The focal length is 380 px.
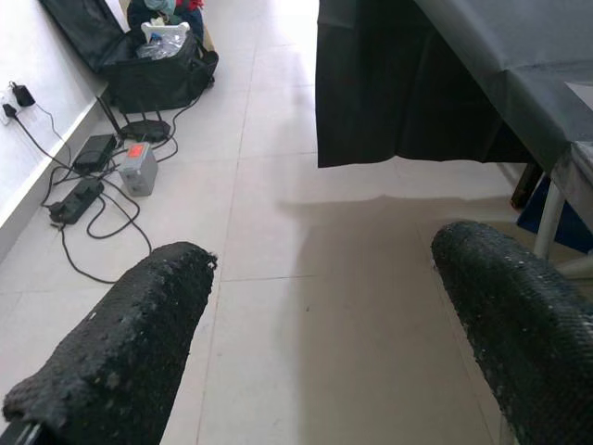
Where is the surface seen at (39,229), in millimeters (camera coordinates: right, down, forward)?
(-822, 8, 1213)

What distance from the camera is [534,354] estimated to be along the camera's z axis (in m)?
0.066

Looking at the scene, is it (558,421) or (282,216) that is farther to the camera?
(282,216)

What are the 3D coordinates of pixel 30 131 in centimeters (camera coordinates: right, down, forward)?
(-88.4, -31.8, 125.8)

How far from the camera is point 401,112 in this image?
86.7 cm

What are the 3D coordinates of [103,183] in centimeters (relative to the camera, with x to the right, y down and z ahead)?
(-69.1, -15.6, 135.3)

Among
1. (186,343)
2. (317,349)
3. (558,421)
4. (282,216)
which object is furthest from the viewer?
(282,216)

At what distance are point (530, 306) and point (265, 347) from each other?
0.858 m

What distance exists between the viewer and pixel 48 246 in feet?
3.795

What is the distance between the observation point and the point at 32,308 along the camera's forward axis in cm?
99.8

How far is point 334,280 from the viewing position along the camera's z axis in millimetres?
984

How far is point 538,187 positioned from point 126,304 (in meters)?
1.121

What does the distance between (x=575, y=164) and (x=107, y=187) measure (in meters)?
1.415

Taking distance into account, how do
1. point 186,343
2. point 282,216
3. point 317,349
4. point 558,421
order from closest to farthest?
point 558,421, point 186,343, point 317,349, point 282,216

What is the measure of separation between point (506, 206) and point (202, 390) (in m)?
0.973

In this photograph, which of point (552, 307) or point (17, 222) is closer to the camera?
point (552, 307)

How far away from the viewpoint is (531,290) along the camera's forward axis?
70 mm

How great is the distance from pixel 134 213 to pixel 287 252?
1.759ft

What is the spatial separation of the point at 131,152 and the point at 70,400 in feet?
4.397

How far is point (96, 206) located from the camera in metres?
1.268

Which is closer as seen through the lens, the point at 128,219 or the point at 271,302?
the point at 271,302

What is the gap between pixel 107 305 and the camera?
0.233ft

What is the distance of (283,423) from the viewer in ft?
2.532
